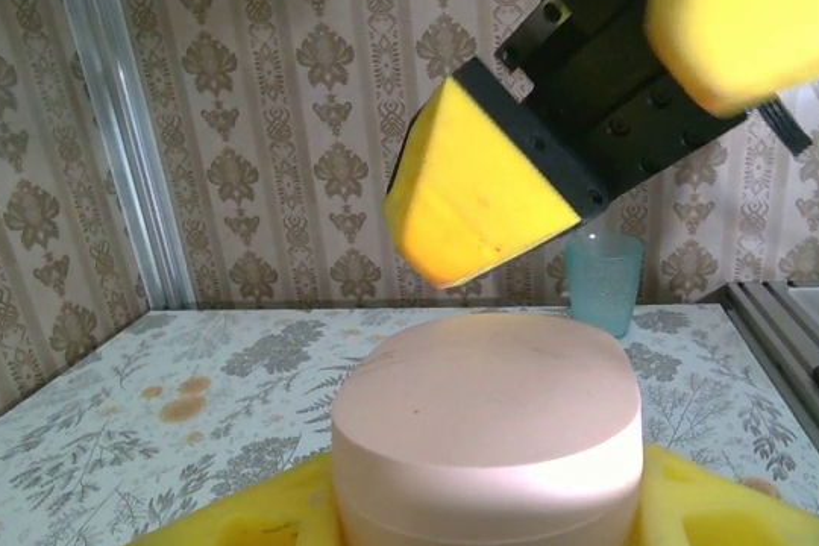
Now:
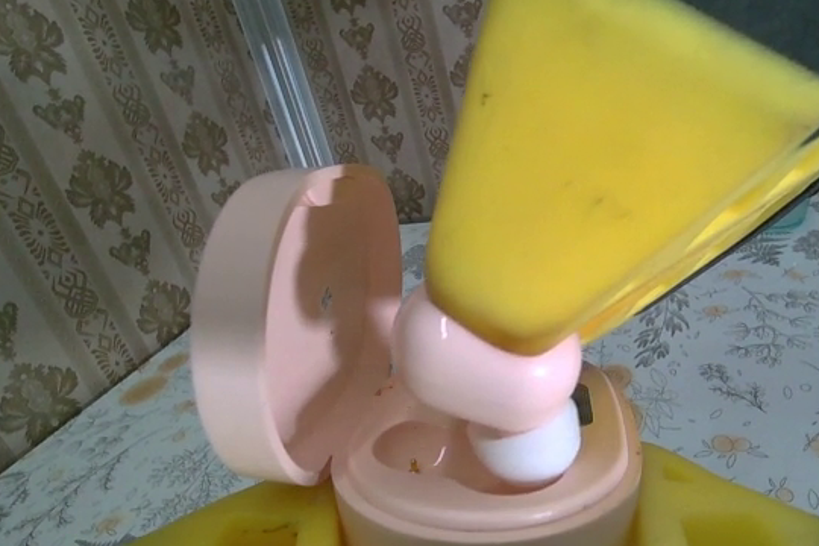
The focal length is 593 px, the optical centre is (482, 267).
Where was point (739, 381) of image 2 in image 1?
hidden
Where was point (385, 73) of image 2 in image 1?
[247, 157]
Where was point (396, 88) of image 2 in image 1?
[257, 174]
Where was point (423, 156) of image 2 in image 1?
[279, 242]
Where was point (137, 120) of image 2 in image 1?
out of view
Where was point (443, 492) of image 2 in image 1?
moved
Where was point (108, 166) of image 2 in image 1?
out of view
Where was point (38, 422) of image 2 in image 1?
out of view
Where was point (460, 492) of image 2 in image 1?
moved
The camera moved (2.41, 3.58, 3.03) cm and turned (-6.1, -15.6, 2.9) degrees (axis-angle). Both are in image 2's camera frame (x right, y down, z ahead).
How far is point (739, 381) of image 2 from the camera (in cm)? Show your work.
Match in image 1: hidden, so can't triangulate
Depth ≈ 36.5 cm
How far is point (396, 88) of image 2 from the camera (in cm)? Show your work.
Match in image 1: (257, 174)
Lens distortion: small
Corrected for the turn = (257, 174) rotated by (6.1, 15.6, -2.9) degrees = (420, 123)
Shift in y = 123 - 88 = 35 px
Pixels from centre = 123 - 267 = -144 px
Depth = (focal length × move down - pixels from centre × move ahead) / shift = (593 × 3.58 - (-144) × 3.03) / 35 = (2122.94 - (-436.32)) / 35 = 2559.26 / 35 = 73.1 cm
